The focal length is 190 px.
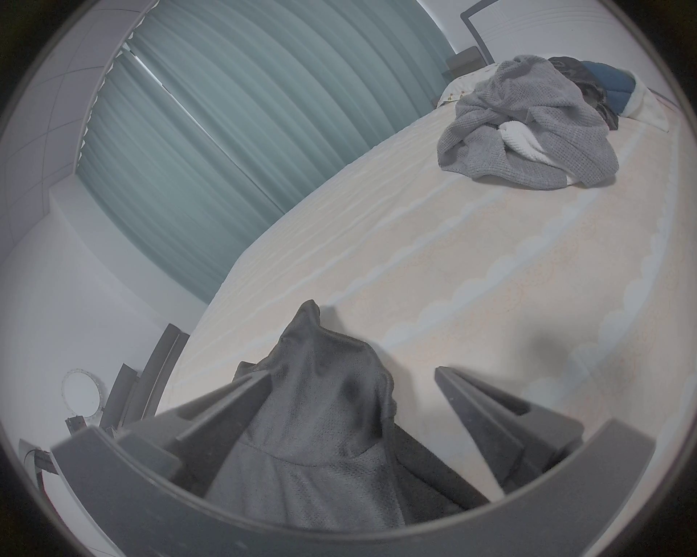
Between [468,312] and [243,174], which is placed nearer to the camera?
[468,312]

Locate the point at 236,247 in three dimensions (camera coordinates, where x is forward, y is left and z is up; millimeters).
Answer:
(1568, 1037, 288)

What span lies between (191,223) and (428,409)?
2076 mm

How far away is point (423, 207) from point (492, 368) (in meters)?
0.19

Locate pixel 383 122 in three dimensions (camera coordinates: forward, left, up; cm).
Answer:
(102.2, -23.4, 104.3)

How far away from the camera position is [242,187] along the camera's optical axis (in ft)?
4.08

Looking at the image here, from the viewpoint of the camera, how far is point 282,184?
4.100ft

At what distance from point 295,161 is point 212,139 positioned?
68.7cm

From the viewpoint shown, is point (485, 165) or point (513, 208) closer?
point (513, 208)

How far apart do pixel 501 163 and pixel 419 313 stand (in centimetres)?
17.1

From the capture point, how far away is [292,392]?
142 mm

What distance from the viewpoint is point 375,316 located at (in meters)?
0.15

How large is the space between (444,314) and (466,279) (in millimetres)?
32

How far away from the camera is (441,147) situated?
0.711ft

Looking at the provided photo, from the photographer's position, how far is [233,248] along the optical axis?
1574 mm

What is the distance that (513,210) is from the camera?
0.12 meters

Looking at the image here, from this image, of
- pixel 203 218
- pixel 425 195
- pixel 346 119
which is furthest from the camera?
pixel 203 218

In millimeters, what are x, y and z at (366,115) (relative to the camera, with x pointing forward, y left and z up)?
(991, -118, 1073)

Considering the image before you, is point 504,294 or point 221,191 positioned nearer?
point 504,294

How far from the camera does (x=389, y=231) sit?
0.22 m

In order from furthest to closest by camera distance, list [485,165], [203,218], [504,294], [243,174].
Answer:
[203,218] → [243,174] → [485,165] → [504,294]

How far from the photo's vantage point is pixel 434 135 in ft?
1.27

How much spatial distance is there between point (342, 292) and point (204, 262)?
2.10 m
